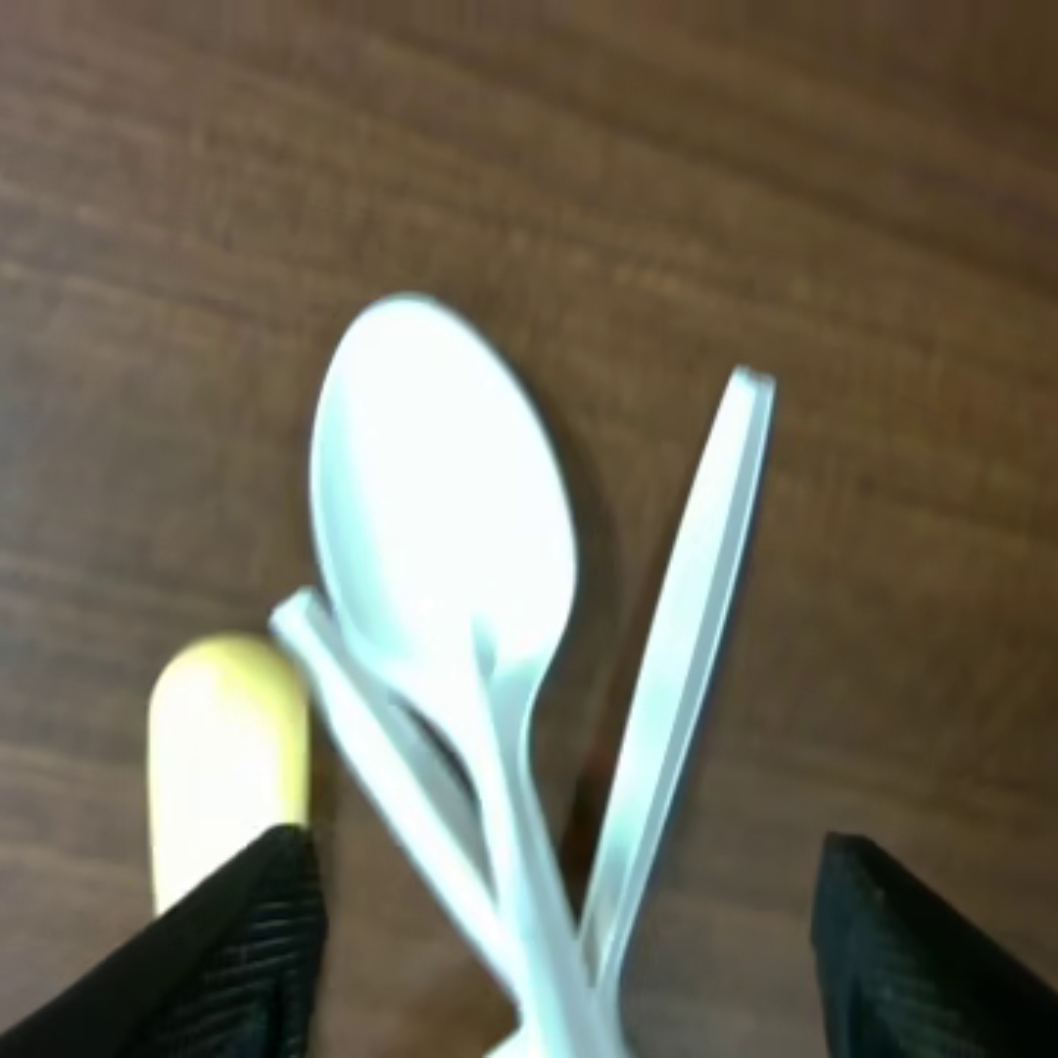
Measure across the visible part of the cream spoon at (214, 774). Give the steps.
Actual span ≈ 2.3 cm
Edge pixels: (148, 774), (310, 774)
Span in the image = 310 - 148 = 162 px
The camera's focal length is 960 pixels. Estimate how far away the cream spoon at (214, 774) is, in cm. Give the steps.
Distance from the camera = focal length * actual span / span in the image = 960 * 2.3 / 162 = 13.6 cm
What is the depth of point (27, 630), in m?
0.14
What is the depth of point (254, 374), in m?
0.15
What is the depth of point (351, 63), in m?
0.16
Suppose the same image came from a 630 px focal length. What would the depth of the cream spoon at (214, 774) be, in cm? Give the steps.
Distance from the camera = focal length * actual span / span in the image = 630 * 2.3 / 162 = 8.9 cm
